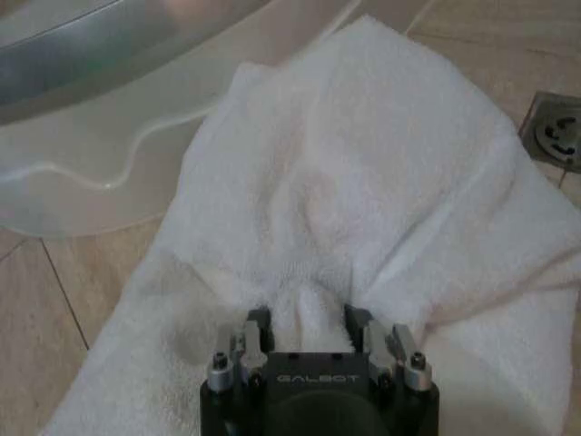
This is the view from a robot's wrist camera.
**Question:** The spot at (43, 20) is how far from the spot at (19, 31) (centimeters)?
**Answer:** around 3.0 cm

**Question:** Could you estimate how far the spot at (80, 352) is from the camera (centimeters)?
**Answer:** around 35.3 cm

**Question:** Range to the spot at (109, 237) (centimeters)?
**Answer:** around 40.2 cm

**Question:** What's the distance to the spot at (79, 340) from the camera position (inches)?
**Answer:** around 14.1 in

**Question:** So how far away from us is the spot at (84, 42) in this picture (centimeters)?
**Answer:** around 22.3 cm

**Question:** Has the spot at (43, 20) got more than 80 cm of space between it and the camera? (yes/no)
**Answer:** no

